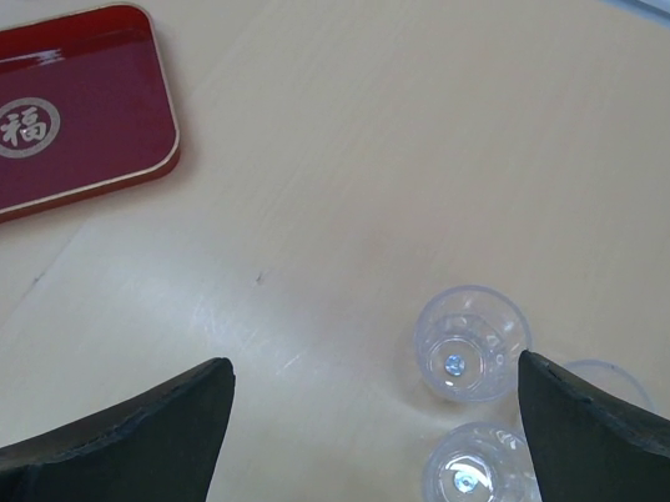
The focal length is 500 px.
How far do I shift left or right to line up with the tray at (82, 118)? From here, 23.5 cm to the left.
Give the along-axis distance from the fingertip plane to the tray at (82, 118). The tray at (82, 118): 27.7 cm.
